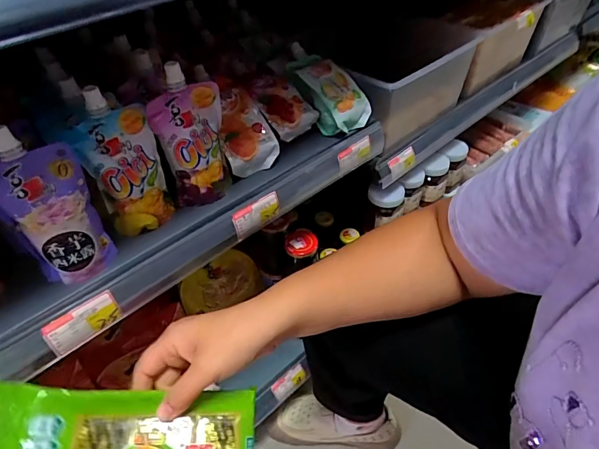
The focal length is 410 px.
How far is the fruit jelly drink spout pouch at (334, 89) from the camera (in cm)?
63.2
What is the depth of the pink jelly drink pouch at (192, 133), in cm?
48.0
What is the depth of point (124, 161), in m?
0.430
